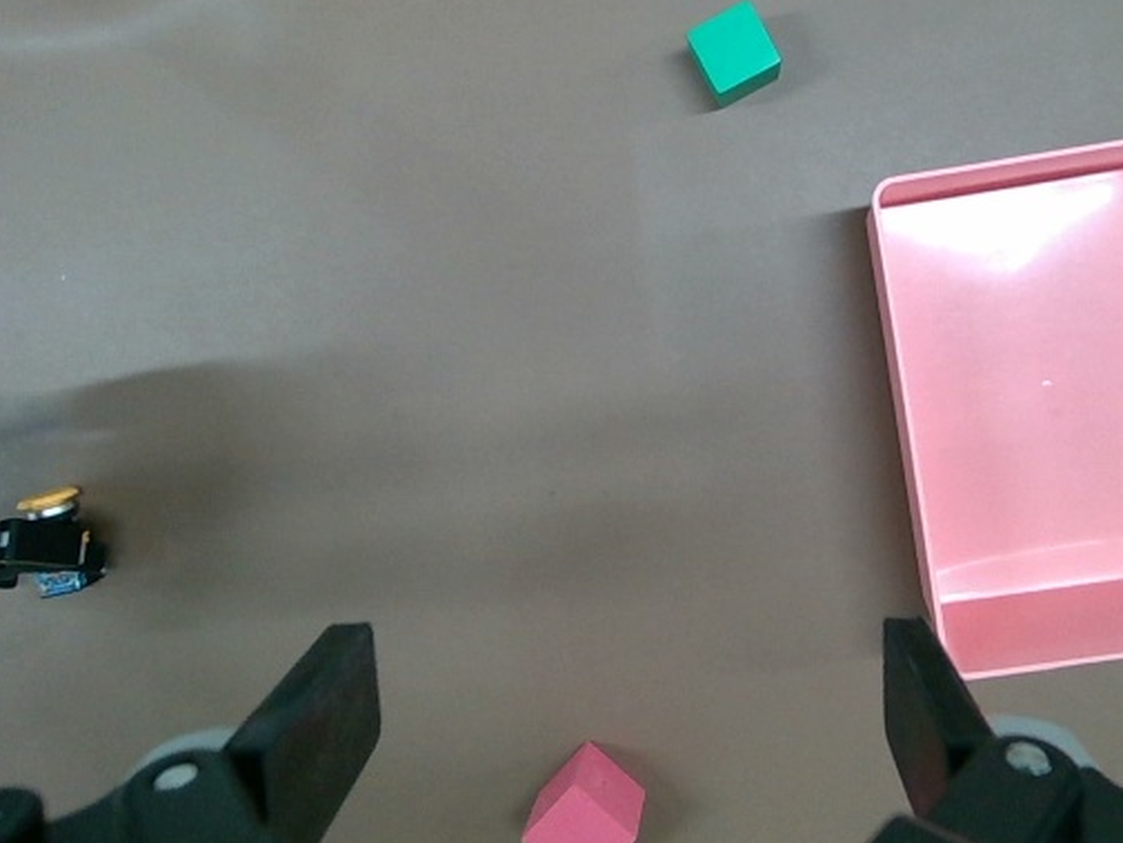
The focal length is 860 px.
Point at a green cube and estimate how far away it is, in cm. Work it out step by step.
Location: (734, 50)
Endpoints: (715, 15), (755, 90)
Apparent size = √((755 − 715)² + (90 − 15)²) = 85 px
Actual size ≈ 5.8 cm
Depth = focal length × actual size / apparent size = 860 × 5.8 / 85 = 58.7 cm
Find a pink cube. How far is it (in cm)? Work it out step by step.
Location: (590, 804)
Endpoints: (539, 796), (643, 796)
Apparent size = 643 − 539 = 104 px
Actual size ≈ 7.7 cm
Depth = focal length × actual size / apparent size = 860 × 7.7 / 104 = 63.7 cm
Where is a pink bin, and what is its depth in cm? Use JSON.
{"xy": [1086, 303], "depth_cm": 62.0}
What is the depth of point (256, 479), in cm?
67.0
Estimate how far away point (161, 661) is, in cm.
68.2
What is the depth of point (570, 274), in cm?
64.7
